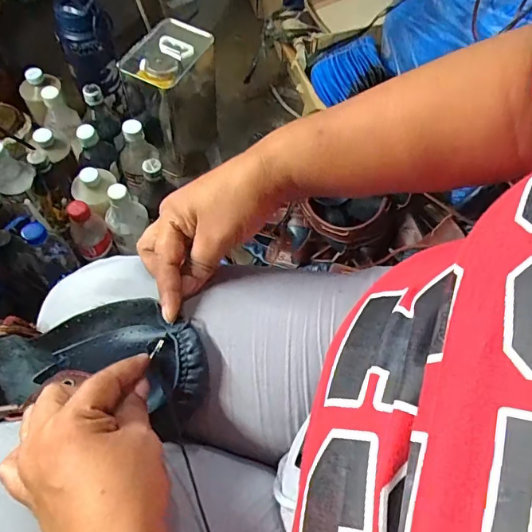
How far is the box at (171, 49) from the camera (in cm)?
77.6
